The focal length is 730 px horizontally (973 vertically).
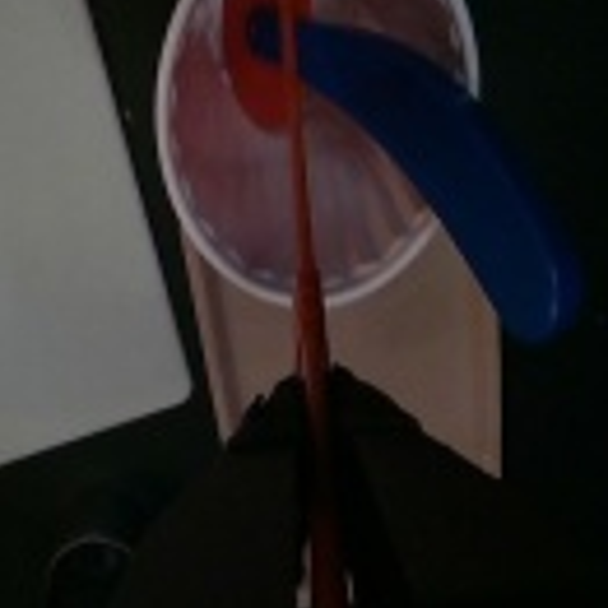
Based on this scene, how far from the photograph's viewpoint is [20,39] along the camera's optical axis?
305 millimetres

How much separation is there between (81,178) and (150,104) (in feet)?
0.136

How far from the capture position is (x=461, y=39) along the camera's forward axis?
225 mm

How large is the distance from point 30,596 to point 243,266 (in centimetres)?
26.2

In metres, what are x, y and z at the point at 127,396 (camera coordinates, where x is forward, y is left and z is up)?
(0.377, 0.093, -0.037)

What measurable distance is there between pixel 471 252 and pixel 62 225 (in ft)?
0.662

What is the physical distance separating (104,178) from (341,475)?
247mm

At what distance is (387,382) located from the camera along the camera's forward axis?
0.398 m

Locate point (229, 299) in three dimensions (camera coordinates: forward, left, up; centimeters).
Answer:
(36.6, 3.8, 0.2)

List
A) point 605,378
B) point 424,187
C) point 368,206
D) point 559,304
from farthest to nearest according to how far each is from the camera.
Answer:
point 605,378 → point 368,206 → point 424,187 → point 559,304

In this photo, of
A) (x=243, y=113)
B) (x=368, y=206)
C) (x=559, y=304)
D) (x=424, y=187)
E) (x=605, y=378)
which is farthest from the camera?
(x=605, y=378)

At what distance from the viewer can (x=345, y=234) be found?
0.267 metres

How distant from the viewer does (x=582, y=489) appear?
0.451 m

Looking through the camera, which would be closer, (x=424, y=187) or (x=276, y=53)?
(x=424, y=187)

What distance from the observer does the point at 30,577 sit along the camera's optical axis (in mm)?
415

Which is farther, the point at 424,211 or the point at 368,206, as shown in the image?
the point at 368,206

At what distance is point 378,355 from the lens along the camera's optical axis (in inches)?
15.37

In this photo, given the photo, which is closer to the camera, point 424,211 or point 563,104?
point 424,211

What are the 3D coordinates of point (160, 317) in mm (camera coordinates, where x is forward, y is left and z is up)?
(363, 72, -5)

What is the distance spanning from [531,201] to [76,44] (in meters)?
0.201

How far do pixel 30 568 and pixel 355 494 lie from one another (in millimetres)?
362

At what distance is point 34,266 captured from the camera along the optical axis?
344 mm

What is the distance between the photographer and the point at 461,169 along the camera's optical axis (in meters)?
0.217
